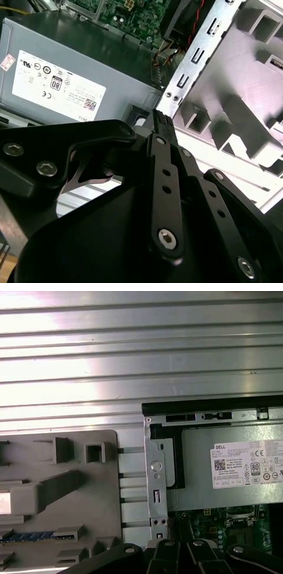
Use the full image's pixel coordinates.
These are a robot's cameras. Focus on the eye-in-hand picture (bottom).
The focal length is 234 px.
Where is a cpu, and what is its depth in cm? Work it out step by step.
Position in the image: (1, 501)
Edges: (2, 491), (2, 514)
Size in the image = 514 - 491 = 23 px
Physical size ≈ 3.5 cm
Depth = focal length * physical size / size in the image = 234 * 3.5 / 23 = 35.6 cm
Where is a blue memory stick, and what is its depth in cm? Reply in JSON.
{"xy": [31, 535], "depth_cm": 35.4}
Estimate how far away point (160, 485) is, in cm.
20.7
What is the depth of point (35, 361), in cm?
38.2
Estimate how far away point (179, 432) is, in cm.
21.2
